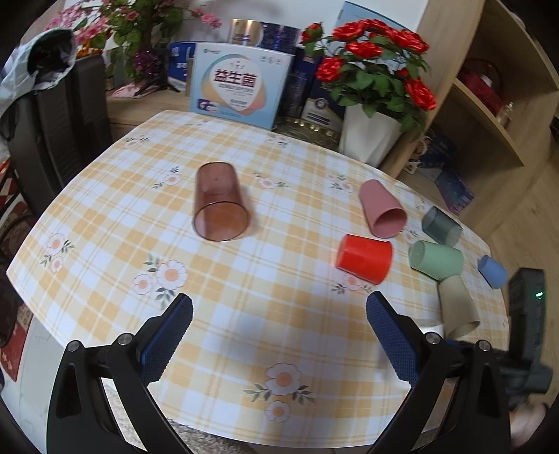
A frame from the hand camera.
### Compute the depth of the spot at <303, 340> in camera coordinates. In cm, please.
22.3 centimetres

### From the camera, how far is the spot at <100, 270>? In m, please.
0.200 metres

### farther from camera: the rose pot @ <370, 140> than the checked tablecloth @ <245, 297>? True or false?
true

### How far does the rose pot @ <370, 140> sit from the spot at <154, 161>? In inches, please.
19.2 inches

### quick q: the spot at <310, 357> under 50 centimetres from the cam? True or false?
true

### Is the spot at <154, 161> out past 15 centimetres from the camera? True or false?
true

